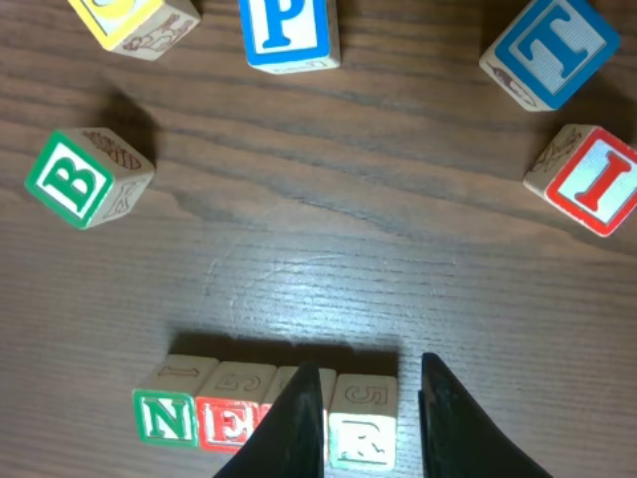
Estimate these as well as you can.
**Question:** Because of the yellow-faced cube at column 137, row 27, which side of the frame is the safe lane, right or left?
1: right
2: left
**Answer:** 1

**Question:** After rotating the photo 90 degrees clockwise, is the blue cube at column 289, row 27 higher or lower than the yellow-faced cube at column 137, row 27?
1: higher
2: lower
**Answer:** 2

